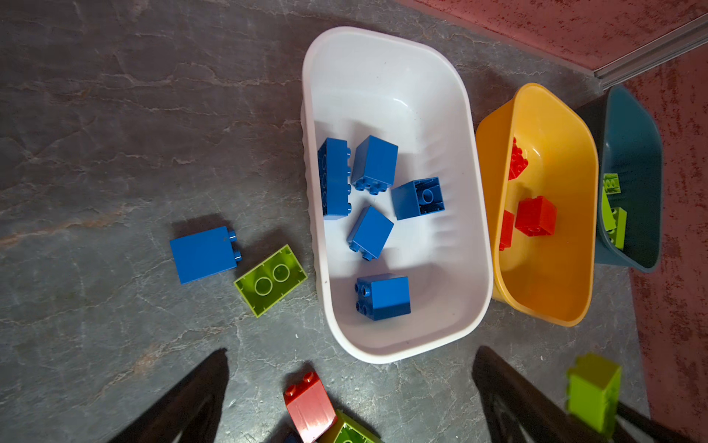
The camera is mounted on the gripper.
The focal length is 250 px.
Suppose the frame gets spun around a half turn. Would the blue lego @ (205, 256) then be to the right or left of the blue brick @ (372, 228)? right
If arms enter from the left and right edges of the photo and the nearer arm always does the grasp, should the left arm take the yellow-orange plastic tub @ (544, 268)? no
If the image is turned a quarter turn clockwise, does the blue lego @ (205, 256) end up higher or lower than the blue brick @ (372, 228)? higher
